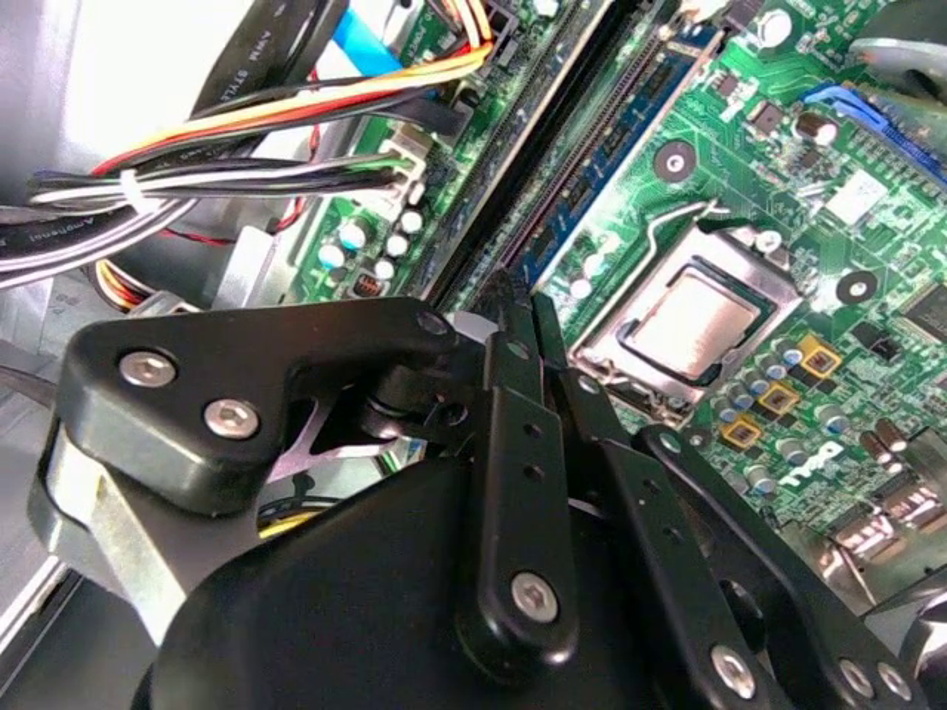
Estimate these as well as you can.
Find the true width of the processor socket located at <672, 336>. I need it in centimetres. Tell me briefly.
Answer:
My estimate is 6.4 centimeters.
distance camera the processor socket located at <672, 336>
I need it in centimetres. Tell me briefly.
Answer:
Estimated at 19.1 centimeters.
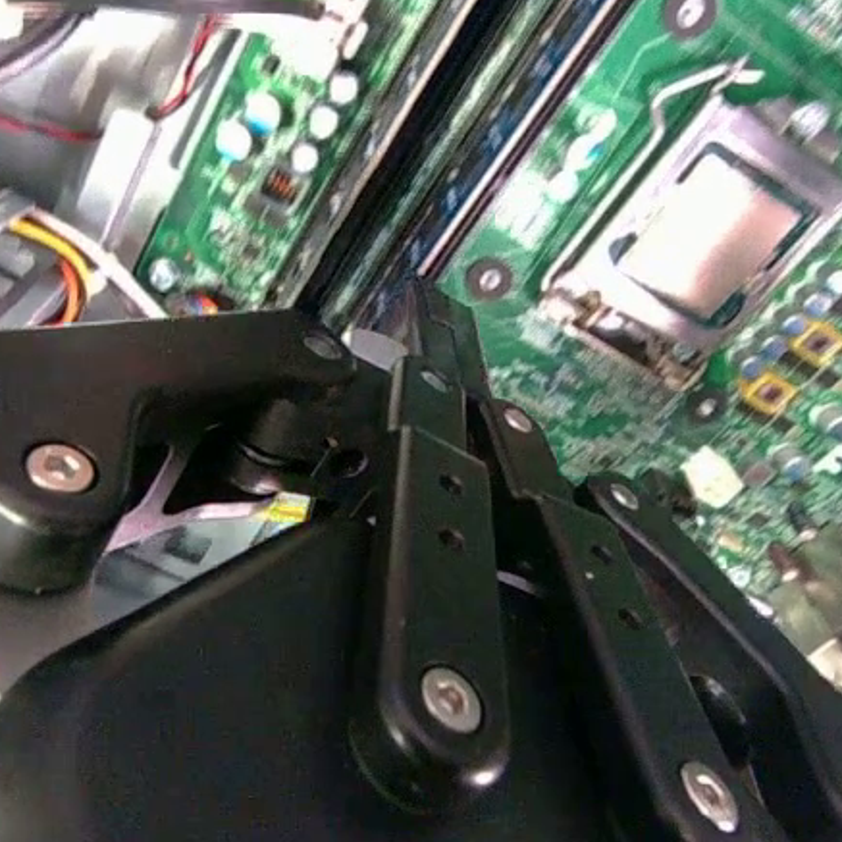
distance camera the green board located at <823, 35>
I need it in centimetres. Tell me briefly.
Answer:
Estimated at 16.5 centimeters.
